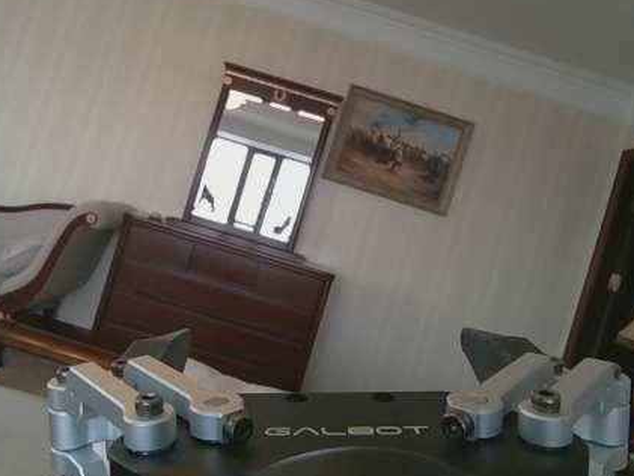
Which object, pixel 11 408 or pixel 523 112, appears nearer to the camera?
pixel 11 408

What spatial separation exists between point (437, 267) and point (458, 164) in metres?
0.643

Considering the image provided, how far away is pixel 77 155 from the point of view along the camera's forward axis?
3.506 metres

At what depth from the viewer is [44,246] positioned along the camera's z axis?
2829mm

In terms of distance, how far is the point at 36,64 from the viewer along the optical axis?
3461 millimetres

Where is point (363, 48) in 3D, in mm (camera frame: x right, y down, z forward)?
(286, -1164, 3597)

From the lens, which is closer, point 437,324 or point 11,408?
point 11,408

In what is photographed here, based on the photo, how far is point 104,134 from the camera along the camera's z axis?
3511mm

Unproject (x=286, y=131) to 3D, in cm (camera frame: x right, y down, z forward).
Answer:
(-18.4, -64.5, 355.8)

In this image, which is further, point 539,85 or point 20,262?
point 539,85

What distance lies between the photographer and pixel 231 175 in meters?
3.554

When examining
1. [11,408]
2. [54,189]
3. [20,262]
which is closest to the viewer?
[11,408]

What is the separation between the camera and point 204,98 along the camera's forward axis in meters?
3.544

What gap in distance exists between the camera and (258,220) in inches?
141.04

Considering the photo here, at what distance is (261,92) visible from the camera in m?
3.527

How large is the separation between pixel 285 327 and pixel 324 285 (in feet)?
0.997

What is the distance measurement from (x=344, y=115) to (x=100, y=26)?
1.576m

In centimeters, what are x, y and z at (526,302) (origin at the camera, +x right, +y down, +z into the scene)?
(128.7, 38.9, 372.6)

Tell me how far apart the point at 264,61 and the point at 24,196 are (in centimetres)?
166.3

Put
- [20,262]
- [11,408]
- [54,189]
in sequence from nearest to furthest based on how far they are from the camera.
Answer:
[11,408] < [20,262] < [54,189]

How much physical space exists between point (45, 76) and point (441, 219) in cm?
256.1

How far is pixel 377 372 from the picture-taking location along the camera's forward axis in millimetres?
3686

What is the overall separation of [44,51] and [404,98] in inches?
86.85
